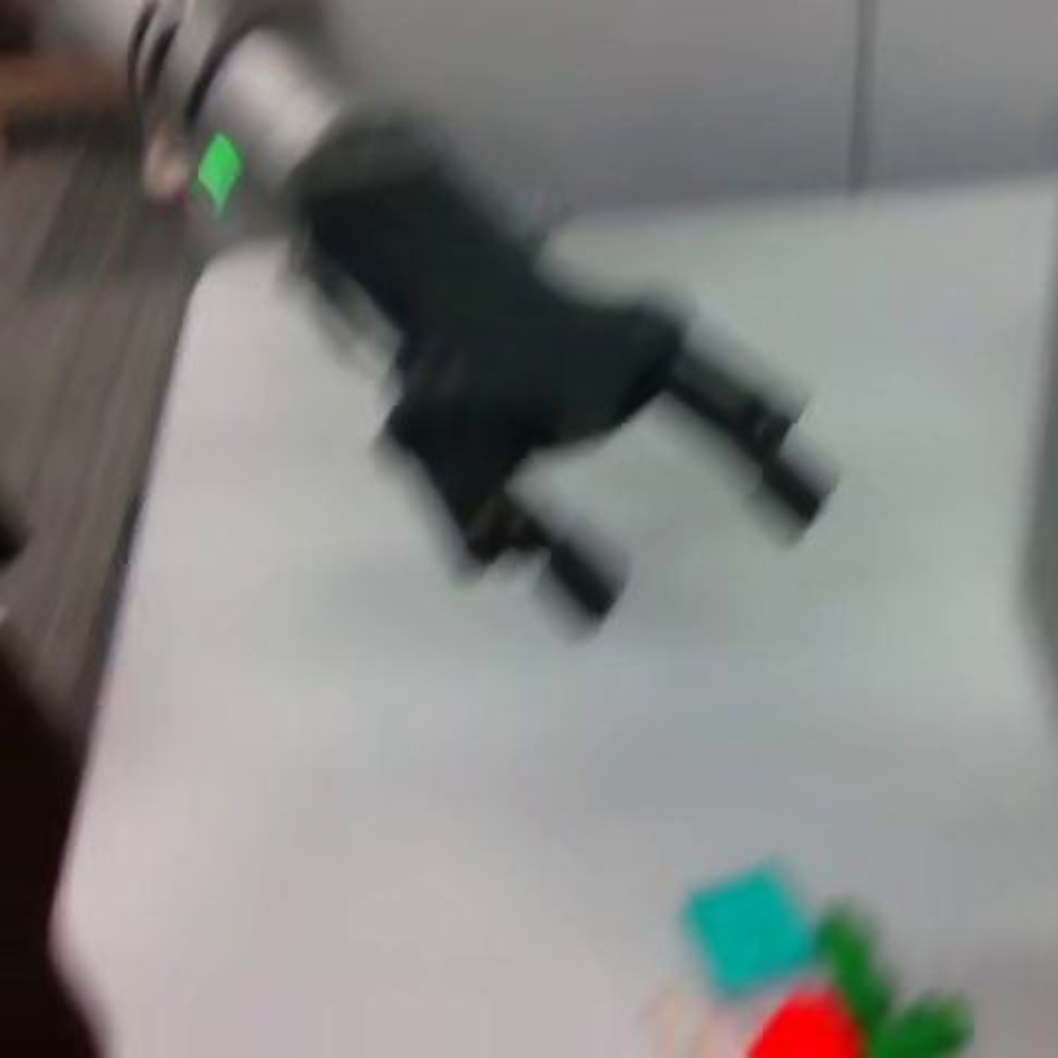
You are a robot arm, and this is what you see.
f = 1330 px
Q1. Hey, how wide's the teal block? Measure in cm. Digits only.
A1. 3.3

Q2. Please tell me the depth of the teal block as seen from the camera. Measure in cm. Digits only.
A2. 38.6

